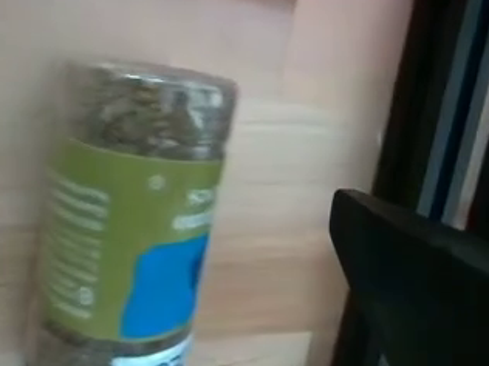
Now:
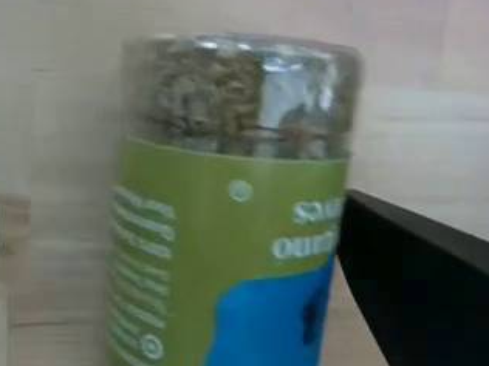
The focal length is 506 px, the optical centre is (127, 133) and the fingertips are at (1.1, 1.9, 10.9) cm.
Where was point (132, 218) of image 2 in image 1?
[70, 201]
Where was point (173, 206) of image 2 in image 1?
[107, 193]
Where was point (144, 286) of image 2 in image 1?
[80, 251]
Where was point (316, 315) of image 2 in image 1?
[198, 268]
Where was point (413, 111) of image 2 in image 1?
[261, 119]
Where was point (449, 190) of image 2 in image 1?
[281, 176]
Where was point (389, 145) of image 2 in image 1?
[240, 142]
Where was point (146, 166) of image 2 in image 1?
[87, 162]
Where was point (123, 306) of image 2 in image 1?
[61, 268]
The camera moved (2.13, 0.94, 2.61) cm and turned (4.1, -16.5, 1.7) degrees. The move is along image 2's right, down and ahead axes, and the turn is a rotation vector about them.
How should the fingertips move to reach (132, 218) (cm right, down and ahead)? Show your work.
In image 1: (70, 201)
Lens distortion: small
Corrected for the turn = (70, 201) rotated by (-4.1, 16.5, -1.7) degrees = (220, 239)
Shift in x = 220 - 132 = 88 px
Pixels from centre = 220 - 127 = 93 px
Depth = (focal length · move right - pixels from centre · move ahead) / shift = (506 · 2.13 - 93 · 2.61) / 88 = (1077.78 - 242.73) / 88 = 835.05 / 88 = 9.5 cm
Right of the camera = (x - centre x) · depth / focal length = (132 - 127) · 9.5 / 506 = 0.1 cm
Down from the camera = (y - centre y) · depth / focal length = (218 - 133) · 9.5 / 506 = 1.6 cm
Offset = (right, down, depth) - fingertips = (0.1, 1.6, 9.5) - (1.1, 1.9, 10.9) = (-1.0, -0.3, -1.4) cm
Between the fingers? yes
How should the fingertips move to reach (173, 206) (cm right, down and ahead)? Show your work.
In image 1: (107, 193)
Lens distortion: small
Corrected for the turn = (107, 193) rotated by (-4.1, 16.5, -1.7) degrees = (259, 231)
Shift in x = 259 - 173 = 86 px
Pixels from centre = 259 - 127 = 132 px
Depth = (focal length · move right - pixels from centre · move ahead) / shift = (506 · 2.13 - 132 · 2.61) / 86 = (1077.78 - 344.52) / 86 = 733.26 / 86 = 8.5 cm
Right of the camera = (x - centre x) · depth / focal length = (173 - 127) · 8.5 / 506 = 0.8 cm
Down from the camera = (y - centre y) · depth / focal length = (206 - 133) · 8.5 / 506 = 1.2 cm
Offset = (right, down, depth) - fingertips = (0.8, 1.2, 8.5) - (1.1, 1.9, 10.9) = (-0.3, -0.7, -2.4) cm
Between the fingers? maybe
